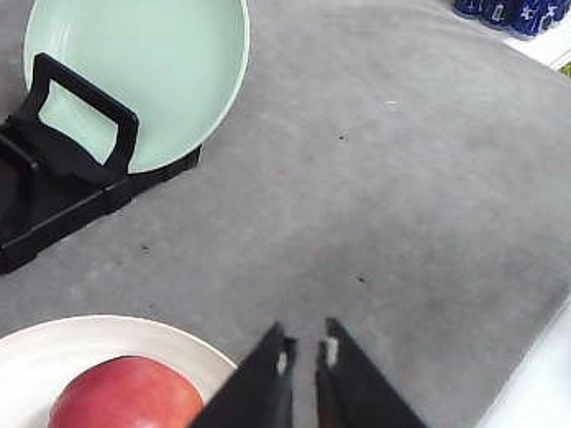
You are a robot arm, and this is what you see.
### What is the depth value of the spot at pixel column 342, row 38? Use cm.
88.0cm

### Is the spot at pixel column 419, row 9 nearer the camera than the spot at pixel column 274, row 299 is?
no

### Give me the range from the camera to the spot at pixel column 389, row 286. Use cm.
58.8cm

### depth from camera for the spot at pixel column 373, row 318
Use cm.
55.9cm

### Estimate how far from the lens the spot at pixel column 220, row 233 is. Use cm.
58.8cm

